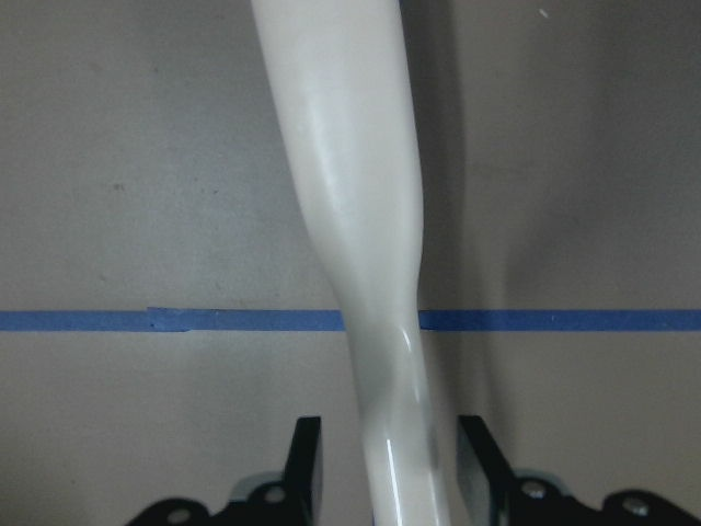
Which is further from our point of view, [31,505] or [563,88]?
[31,505]

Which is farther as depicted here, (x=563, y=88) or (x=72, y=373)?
(x=72, y=373)

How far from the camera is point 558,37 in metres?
0.184

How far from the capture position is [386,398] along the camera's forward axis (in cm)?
14.0

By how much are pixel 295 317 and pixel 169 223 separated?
0.214 ft

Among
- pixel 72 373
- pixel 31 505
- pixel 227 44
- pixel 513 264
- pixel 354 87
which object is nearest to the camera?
pixel 354 87

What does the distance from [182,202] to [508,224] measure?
13.2 centimetres

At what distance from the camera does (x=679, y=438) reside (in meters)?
0.233

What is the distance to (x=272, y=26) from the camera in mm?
135

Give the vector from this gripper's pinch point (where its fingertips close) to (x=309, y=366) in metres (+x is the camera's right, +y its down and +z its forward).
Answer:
(-0.031, -0.012, 0.066)

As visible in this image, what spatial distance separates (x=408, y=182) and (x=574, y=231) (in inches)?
3.93

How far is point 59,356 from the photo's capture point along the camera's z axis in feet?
0.753

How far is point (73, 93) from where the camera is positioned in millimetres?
194

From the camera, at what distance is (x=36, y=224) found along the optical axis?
21.1cm

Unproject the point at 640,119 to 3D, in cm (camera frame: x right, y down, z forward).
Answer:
(10.9, -5.5, 19.1)

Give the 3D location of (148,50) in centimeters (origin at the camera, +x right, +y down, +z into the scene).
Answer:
(-7.6, -8.0, 18.9)

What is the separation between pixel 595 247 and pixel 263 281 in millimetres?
137

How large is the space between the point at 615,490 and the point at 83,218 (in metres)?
0.271

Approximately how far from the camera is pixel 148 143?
199mm

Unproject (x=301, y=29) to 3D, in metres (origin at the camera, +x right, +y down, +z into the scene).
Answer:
(-0.013, -0.061, 0.131)

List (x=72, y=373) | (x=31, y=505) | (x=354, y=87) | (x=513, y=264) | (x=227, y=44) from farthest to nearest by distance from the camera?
(x=31, y=505)
(x=72, y=373)
(x=513, y=264)
(x=227, y=44)
(x=354, y=87)

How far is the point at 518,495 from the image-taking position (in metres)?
0.111

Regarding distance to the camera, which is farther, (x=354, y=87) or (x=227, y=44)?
(x=227, y=44)

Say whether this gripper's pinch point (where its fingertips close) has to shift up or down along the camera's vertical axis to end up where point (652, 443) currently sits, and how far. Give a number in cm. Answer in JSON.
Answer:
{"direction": "down", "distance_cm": 2.5}

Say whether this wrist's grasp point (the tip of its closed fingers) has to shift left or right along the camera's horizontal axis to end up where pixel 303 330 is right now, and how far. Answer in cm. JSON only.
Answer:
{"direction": "left", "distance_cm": 3.3}

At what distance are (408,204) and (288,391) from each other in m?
0.125

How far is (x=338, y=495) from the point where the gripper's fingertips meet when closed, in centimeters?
10.5
